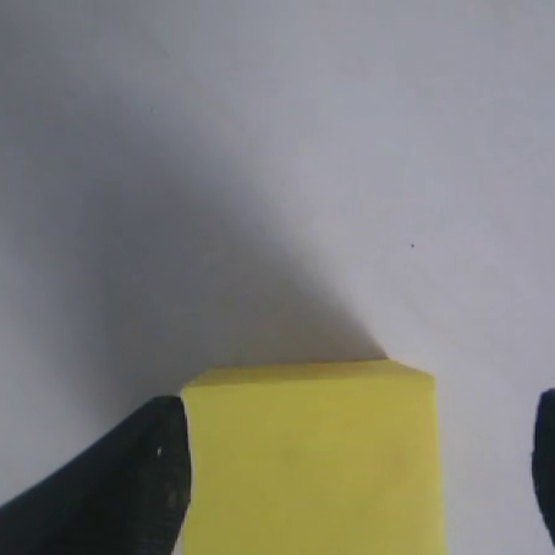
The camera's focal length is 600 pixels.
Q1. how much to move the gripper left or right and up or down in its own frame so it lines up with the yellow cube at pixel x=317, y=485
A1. left by 0.010 metres; down by 0.021 metres

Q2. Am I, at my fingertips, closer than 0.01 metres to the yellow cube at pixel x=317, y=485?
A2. no

